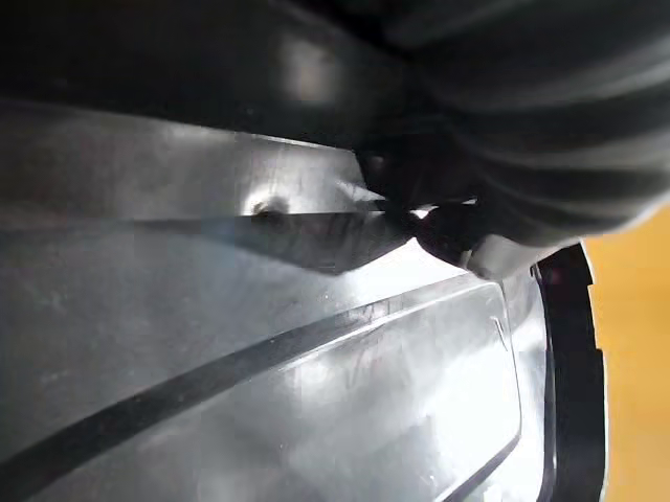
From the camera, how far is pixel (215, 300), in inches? 3.0 inches
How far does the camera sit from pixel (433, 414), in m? 0.118 meters
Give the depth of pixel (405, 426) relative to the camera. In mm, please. 108 millimeters
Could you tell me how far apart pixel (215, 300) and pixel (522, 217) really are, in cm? 7.3 centimeters
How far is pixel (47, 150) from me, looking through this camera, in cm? 5.8 centimeters
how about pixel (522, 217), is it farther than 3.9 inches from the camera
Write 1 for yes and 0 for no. 0
